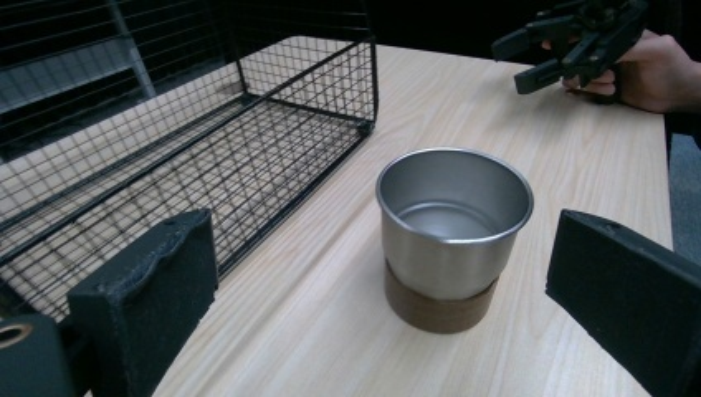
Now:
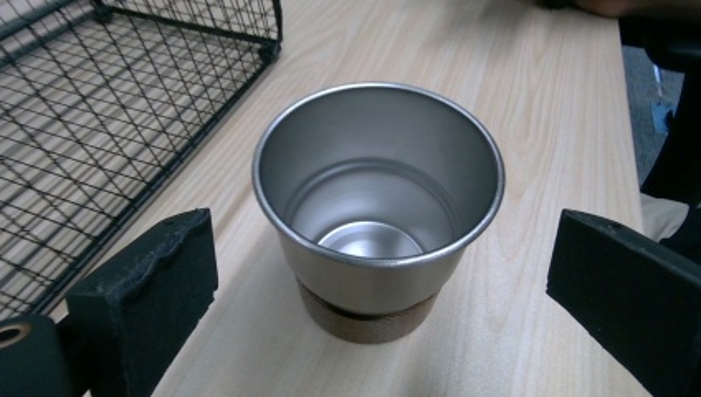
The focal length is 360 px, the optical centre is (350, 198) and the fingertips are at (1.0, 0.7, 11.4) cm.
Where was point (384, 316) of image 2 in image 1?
[449, 302]
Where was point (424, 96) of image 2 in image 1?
[483, 158]
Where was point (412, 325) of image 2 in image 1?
[470, 320]
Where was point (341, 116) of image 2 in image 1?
[426, 168]
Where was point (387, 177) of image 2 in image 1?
[456, 214]
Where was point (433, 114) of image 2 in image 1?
[489, 170]
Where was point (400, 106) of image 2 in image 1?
[467, 165]
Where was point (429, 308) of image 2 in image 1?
[484, 309]
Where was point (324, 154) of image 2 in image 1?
[413, 194]
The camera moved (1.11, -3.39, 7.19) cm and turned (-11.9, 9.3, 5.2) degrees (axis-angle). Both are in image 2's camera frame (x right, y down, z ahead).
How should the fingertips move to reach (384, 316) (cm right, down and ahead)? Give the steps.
Same point in image 1: (449, 302)
Lens distortion: small
Corrected for the turn = (449, 302) rotated by (11.9, -9.3, -5.2) degrees = (391, 216)
Parallax in y = 216 - 316 = -100 px
Pixels from centre = 216 - 198 = 18 px
Depth = (focal length × move down - pixels from centre × move ahead) / parallax = (360 × (-3.39) - 18 × 7.19) / (-100) = (-1220.4 - 129.42) / (-100) = -1349.82 / (-100) = 13.5 cm
Right of the camera = (x - centre x) × depth / focal length = (384 - 350) × 13.5 / 360 = 1.3 cm
Down from the camera = (y - centre y) × depth / focal length = (316 - 198) × 13.5 / 360 = 4.4 cm
From the fingertips = (right, down, depth) - fingertips = (1.3, 4.4, 13.5) - (1.0, 0.7, 11.4) = (0.3, 3.7, 2.1) cm
Between the fingers? no
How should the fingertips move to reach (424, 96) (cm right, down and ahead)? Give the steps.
Same point in image 1: (483, 158)
Lens distortion: small
Corrected for the turn = (483, 158) rotated by (11.9, -9.3, -5.2) degrees = (417, 73)
Parallax in y = 73 - 96 = -23 px
Pixels from centre = 73 - 198 = -125 px
Depth = (focal length × move down - pixels from centre × move ahead) / parallax = (360 × (-3.39) - (-125) × 7.19) / (-23) = (-1220.4 - (-898.75)) / (-23) = -321.65 / (-23) = 14.0 cm
Right of the camera = (x - centre x) × depth / focal length = (424 - 350) × 14.0 / 360 = 2.9 cm
Down from the camera = (y - centre y) × depth / focal length = (96 - 198) × 14.0 / 360 = -4.0 cm
From the fingertips = (right, down, depth) - fingertips = (2.9, -4.0, 14.0) - (1.0, 0.7, 11.4) = (1.9, -4.7, 2.6) cm
Between the fingers? no
